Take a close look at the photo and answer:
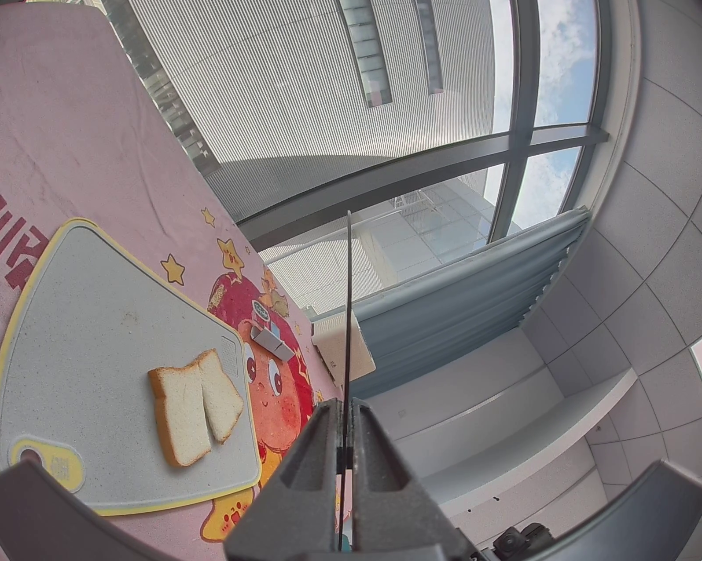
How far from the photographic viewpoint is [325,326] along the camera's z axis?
76.7cm

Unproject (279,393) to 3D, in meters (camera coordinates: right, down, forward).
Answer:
(-0.121, 0.193, 0.356)

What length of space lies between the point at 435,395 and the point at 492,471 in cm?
122.1

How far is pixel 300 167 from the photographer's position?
2.705 feet

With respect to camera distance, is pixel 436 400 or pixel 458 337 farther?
pixel 436 400

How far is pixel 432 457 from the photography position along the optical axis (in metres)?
2.213

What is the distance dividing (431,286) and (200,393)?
3.881ft

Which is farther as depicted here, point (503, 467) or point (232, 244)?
point (503, 467)

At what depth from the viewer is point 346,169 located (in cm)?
88.3

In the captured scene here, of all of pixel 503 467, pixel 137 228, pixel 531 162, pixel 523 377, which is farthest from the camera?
pixel 523 377

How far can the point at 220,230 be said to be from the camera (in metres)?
0.370

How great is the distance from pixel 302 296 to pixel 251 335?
38.56 inches

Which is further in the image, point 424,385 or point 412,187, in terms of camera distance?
point 424,385

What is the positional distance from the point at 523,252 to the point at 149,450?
1731 millimetres

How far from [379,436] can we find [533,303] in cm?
311.4

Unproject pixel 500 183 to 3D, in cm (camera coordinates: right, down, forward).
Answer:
(85.7, -55.3, 113.7)

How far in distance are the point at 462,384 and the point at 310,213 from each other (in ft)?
9.239

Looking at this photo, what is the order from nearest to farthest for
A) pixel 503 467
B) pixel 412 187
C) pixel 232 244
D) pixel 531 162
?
pixel 232 244 < pixel 412 187 < pixel 531 162 < pixel 503 467

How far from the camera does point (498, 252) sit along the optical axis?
1.230m

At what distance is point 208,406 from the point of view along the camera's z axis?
0.169 meters

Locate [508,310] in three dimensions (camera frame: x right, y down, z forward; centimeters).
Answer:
(157.0, 28.5, 204.0)

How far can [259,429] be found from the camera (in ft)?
0.819

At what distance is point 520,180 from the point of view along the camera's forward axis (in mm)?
1081
